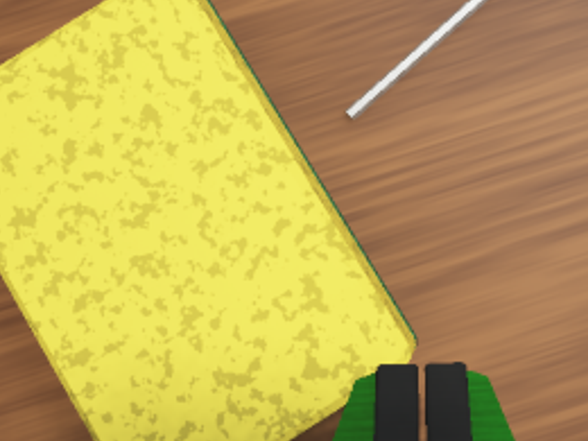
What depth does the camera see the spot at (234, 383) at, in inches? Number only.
9.0

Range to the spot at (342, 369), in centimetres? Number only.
22.5

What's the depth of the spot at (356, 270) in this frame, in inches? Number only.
8.9

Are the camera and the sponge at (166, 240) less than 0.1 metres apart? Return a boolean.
False

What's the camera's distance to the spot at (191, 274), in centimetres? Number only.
23.1

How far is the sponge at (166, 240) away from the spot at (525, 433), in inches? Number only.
3.7

